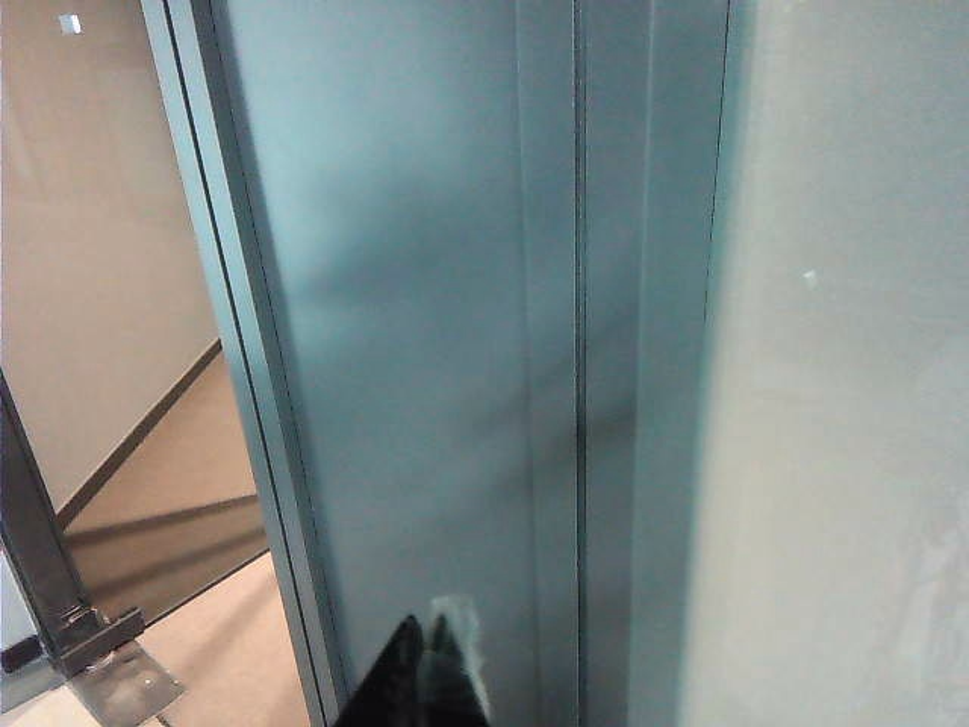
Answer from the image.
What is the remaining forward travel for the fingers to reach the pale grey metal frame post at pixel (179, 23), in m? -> 0.345
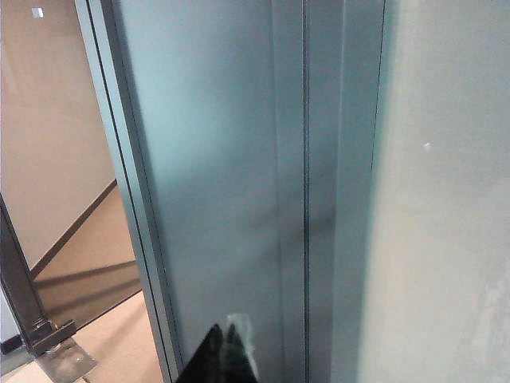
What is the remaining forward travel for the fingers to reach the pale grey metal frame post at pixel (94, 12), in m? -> 0.346
